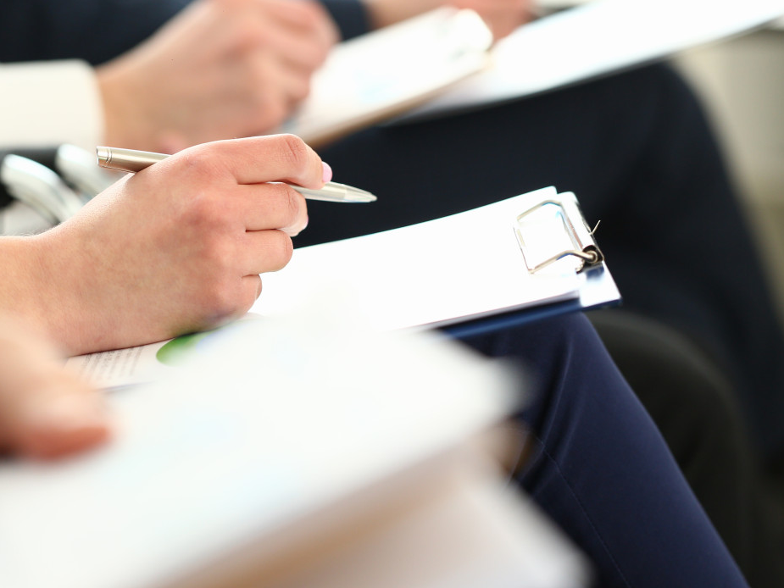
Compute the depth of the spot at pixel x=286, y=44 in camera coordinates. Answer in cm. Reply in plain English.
Estimated at 99.2 centimetres.
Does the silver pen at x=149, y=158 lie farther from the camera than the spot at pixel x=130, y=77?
no
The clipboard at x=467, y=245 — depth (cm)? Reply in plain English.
The camera is 67.1 centimetres from the clipboard at x=467, y=245.
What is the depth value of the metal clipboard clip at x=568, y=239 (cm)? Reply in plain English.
Estimated at 63.1 centimetres.
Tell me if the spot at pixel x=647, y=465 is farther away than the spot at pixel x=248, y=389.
yes
